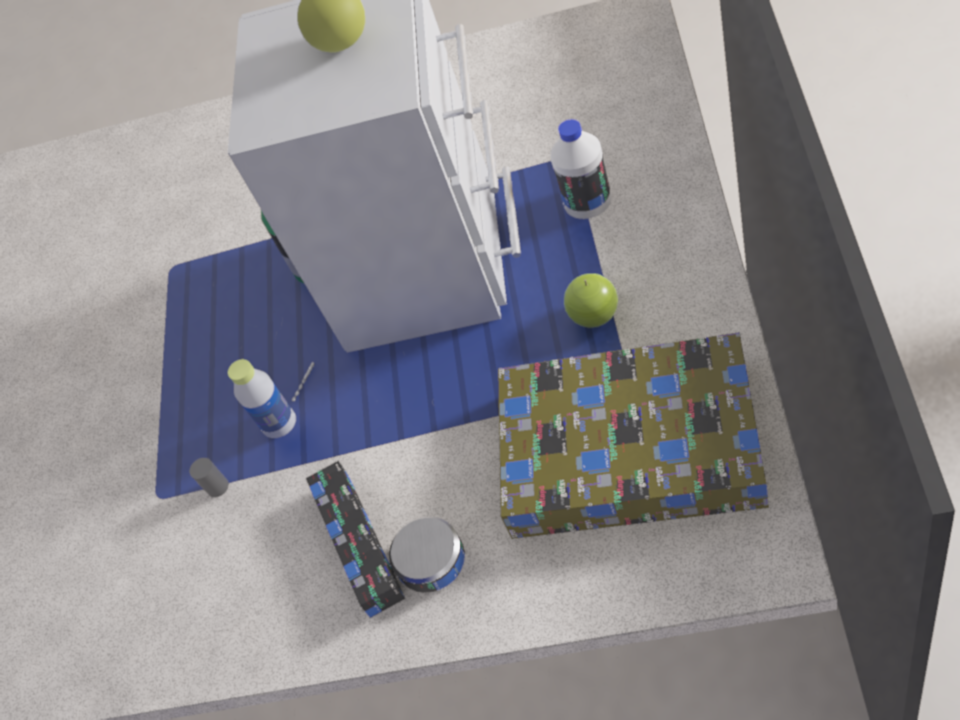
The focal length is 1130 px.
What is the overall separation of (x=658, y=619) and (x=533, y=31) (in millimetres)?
1035

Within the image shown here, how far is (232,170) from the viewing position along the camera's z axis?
183.9cm

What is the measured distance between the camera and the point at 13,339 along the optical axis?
1739 millimetres

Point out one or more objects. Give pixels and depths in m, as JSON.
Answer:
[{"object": "bottle", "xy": [580, 171], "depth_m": 1.511}, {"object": "box", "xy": [628, 438], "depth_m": 1.299}]

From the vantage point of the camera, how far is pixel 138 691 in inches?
52.56

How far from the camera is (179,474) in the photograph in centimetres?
150.6

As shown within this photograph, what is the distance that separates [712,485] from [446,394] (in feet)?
1.277

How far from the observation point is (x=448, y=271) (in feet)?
4.714

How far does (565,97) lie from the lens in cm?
174.0

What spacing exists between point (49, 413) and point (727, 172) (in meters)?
1.654

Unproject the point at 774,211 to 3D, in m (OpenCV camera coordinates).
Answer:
(0.450, -0.227, 1.731)

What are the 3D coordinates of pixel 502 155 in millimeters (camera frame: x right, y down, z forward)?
(34, -308, 1702)

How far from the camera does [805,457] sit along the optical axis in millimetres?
2024

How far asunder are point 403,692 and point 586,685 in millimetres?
345

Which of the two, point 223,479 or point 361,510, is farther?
point 223,479

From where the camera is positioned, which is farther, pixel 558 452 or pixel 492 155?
pixel 492 155

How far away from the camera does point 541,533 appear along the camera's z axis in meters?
1.314

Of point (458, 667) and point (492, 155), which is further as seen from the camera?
point (492, 155)
